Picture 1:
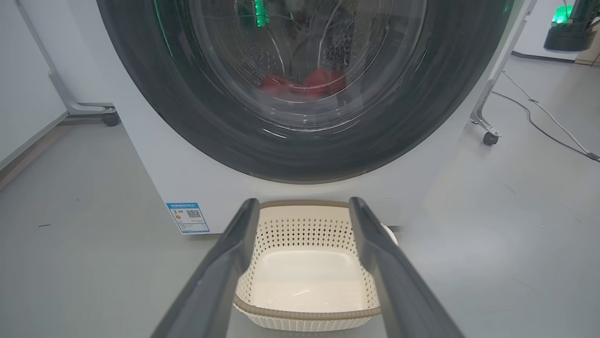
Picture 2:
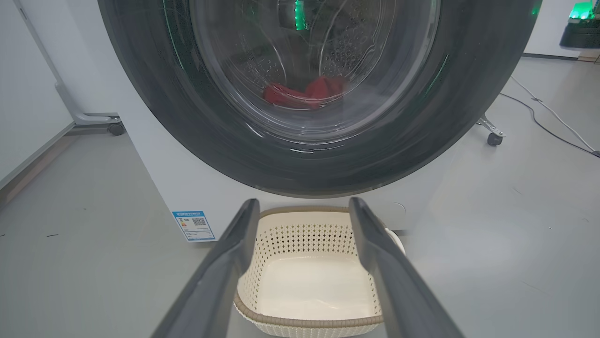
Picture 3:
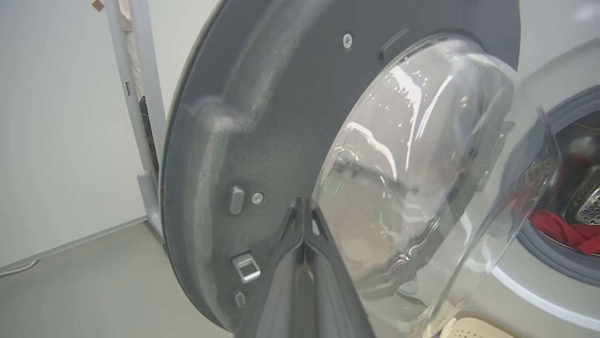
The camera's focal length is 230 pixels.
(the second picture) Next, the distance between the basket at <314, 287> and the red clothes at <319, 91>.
~38.0 cm
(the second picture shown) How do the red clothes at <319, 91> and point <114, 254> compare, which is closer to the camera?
the red clothes at <319, 91>
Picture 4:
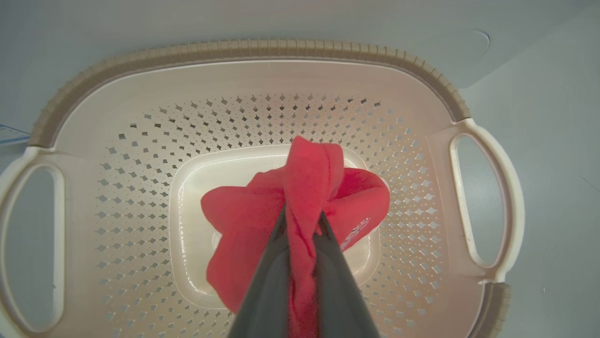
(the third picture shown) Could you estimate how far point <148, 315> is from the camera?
~48.6 cm
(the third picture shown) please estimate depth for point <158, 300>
~52.7 cm
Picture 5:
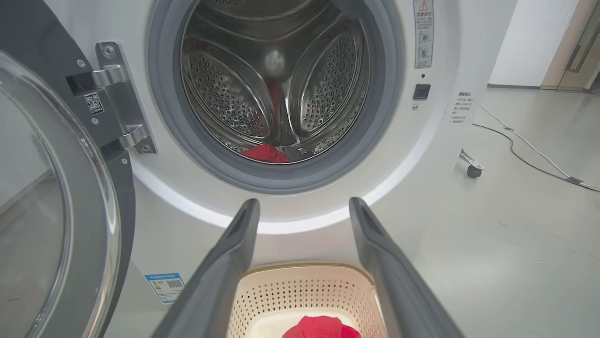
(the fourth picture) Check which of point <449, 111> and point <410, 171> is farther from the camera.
point <410, 171>
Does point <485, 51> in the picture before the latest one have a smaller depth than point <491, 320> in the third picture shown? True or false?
true
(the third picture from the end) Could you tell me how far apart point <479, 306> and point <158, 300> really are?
~69.5 cm
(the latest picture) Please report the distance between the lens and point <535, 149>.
~116.6 cm
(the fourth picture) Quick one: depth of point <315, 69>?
~14.5 cm
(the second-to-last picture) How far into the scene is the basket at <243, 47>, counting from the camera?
~13.0 cm
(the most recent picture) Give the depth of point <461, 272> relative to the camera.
~56.1 cm
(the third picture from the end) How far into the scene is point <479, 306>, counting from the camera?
~43.1 cm
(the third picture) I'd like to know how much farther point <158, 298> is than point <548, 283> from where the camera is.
~17.4 cm
